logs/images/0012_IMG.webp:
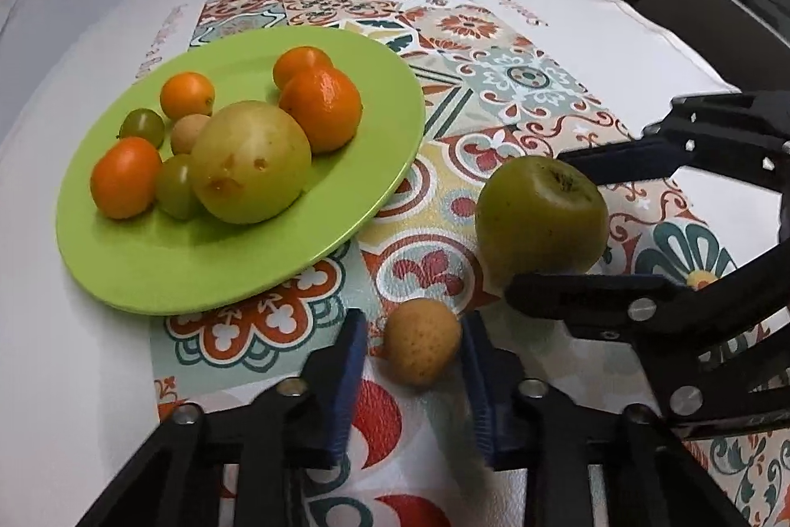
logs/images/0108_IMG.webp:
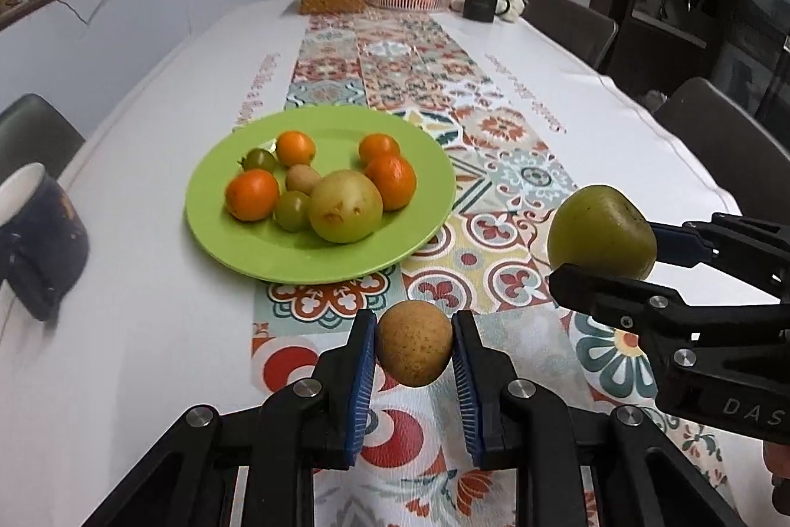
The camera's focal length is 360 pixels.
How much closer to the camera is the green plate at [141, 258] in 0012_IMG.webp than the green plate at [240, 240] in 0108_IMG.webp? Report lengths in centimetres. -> 10.6
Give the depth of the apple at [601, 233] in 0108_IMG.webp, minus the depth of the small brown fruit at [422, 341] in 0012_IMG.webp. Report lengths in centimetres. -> 2.3
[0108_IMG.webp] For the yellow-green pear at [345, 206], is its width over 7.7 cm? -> no
